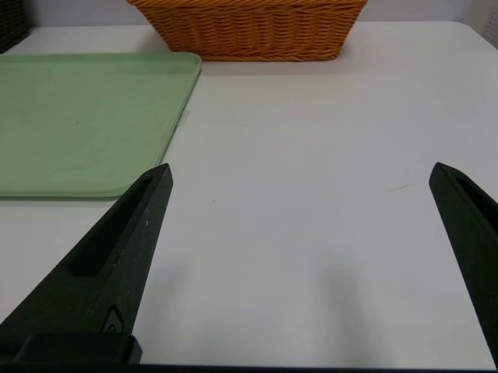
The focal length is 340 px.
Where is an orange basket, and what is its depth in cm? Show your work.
Position in the image: (230, 30)
Opposite edges: (156, 30), (349, 30)
Size in pixels = 349 - 156 = 193 px
Actual size ≈ 24.2 cm
Distance = focal length * actual size / size in pixels = 340 * 24.2 / 193 = 42.6 cm
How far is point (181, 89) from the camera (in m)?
0.393
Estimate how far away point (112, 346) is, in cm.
6.1
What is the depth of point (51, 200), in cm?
25.8
